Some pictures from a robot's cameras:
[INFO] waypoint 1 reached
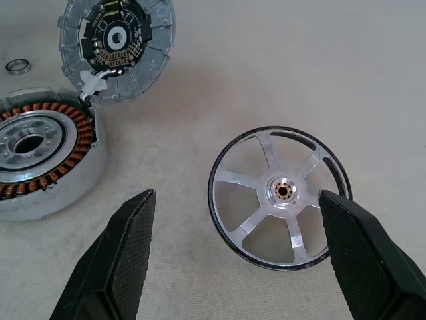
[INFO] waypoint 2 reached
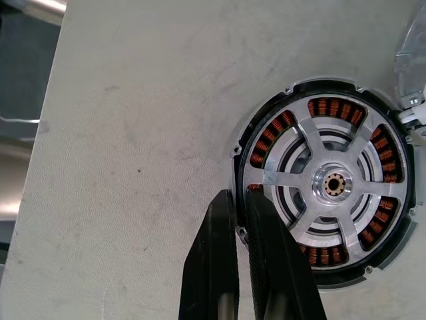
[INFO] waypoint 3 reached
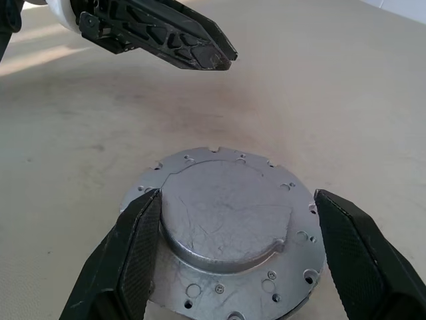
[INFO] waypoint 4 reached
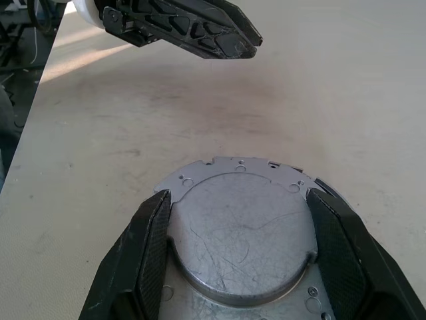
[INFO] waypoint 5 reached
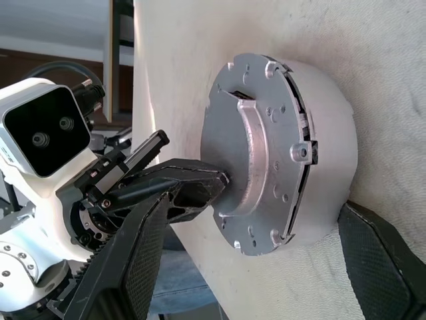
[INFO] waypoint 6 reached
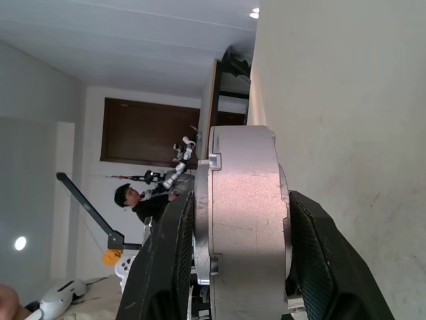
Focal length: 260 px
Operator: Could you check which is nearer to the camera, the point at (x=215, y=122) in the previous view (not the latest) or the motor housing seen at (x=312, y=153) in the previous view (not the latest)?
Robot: motor housing seen at (x=312, y=153) in the previous view (not the latest)
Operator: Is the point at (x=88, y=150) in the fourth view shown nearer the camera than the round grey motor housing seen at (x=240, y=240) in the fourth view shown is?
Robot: no
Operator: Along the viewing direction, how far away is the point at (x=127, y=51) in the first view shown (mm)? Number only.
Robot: 176
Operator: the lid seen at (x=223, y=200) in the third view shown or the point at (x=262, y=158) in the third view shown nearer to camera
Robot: lid seen at (x=223, y=200) in the third view shown
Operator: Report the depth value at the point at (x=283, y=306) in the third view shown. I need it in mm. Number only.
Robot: 82
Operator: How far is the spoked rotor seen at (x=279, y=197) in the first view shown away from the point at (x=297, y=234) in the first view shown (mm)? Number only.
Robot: 21
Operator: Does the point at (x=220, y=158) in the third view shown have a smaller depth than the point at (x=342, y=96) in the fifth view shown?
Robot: no
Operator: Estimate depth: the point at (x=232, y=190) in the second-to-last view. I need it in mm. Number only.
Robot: 118
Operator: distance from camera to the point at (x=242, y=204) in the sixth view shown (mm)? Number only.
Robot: 83
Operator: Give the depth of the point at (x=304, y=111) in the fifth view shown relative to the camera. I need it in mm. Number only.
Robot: 83
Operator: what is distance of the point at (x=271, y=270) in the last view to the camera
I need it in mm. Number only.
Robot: 79
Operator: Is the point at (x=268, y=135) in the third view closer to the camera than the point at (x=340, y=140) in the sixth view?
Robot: yes
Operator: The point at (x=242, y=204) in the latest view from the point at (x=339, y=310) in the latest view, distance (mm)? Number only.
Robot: 37
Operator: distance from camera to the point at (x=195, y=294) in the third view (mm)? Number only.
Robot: 85
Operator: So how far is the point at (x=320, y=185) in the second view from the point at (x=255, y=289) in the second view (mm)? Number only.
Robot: 49
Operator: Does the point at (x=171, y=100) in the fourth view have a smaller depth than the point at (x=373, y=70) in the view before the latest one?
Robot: no
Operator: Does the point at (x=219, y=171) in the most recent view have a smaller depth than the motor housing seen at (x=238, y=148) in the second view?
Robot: yes
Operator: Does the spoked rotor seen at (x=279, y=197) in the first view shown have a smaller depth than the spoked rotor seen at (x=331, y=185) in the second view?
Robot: no
